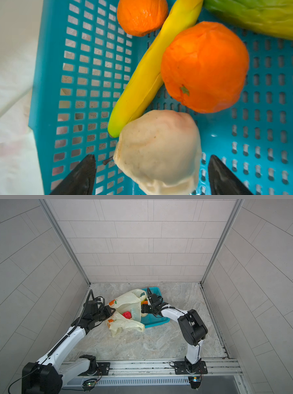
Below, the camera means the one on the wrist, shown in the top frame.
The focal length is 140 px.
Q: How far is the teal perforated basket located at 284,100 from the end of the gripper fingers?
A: 0.125 m.
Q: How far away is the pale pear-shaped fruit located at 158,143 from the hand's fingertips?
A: 0.015 m.
